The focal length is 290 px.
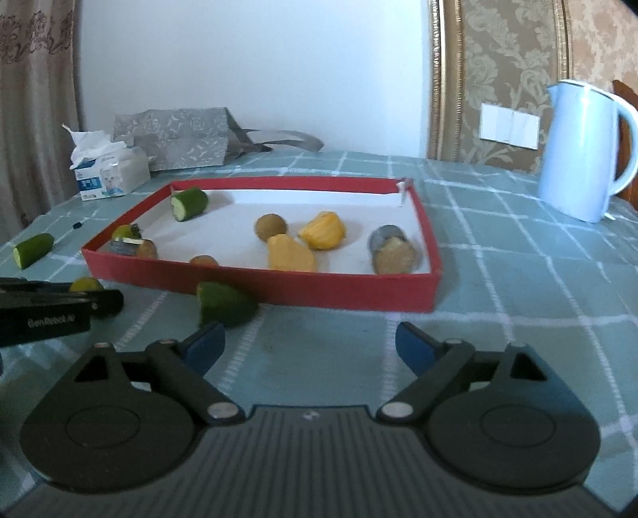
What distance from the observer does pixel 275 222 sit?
278 millimetres

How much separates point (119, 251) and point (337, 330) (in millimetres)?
196

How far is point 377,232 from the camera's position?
0.765 feet

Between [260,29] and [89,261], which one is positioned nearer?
[89,261]

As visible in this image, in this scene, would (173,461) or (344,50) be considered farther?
(344,50)

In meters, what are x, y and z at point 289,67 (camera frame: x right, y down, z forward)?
(-0.055, -0.497, 0.689)

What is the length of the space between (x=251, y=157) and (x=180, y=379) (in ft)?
1.958

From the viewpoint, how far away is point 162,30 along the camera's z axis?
660 mm

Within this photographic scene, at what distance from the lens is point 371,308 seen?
0.201 meters

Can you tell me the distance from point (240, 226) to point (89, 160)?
38.6cm

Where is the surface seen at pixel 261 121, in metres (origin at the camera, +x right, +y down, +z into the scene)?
(-0.137, -0.371, 0.778)

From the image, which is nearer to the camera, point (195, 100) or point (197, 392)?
point (197, 392)

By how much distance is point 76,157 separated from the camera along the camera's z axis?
43.2 centimetres

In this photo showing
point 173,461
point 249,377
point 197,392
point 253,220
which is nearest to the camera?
point 173,461

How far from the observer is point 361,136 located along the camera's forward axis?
0.750 meters

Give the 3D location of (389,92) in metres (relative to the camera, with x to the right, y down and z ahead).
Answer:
(0.207, -0.418, 0.675)

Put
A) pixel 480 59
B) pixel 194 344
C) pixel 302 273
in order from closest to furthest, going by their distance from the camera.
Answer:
1. pixel 194 344
2. pixel 302 273
3. pixel 480 59

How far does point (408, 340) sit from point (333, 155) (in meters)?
0.529

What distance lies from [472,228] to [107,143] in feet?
1.970

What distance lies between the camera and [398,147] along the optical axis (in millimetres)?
743

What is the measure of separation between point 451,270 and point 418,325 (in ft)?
0.265

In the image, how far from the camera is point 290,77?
27.63 inches

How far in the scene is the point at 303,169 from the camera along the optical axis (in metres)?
0.496
